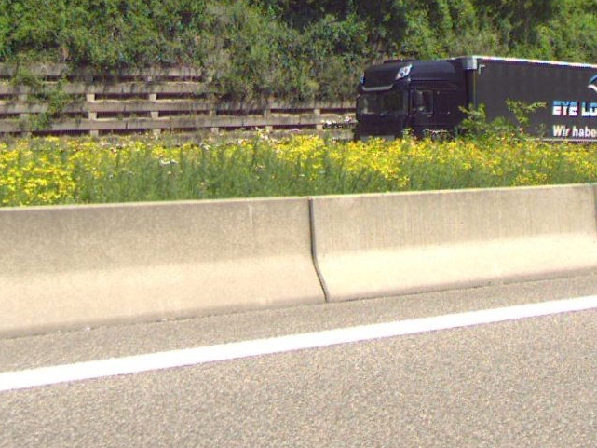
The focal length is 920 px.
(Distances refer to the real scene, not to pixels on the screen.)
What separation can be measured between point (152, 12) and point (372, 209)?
85.3 ft

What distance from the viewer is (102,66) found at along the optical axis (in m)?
30.9

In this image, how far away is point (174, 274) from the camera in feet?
22.3

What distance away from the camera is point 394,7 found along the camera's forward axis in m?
38.8

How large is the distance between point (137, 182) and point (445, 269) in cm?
284

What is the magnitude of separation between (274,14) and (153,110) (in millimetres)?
7013

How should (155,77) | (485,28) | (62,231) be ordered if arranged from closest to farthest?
1. (62,231)
2. (155,77)
3. (485,28)

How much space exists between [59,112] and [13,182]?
23.6 m

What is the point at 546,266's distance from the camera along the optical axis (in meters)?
8.94

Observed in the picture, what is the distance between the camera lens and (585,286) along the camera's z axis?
27.4ft

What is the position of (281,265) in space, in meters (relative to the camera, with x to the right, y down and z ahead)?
(-0.15, 0.31, 7.34)

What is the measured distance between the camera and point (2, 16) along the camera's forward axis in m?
28.7

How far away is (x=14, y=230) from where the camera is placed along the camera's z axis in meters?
6.07

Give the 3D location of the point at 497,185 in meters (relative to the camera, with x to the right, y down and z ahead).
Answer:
(1.84, -0.36, 8.83)

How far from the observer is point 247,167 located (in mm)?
7853

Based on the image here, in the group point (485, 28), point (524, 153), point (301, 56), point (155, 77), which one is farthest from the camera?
point (485, 28)

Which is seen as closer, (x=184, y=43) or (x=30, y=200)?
(x=30, y=200)

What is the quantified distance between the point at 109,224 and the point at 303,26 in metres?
30.5

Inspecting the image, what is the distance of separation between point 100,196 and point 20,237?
105 centimetres

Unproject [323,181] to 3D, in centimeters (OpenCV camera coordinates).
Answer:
(20, -37, 811)

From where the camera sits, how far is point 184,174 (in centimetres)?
799

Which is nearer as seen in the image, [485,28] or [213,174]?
[213,174]

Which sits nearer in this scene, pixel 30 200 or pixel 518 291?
pixel 30 200
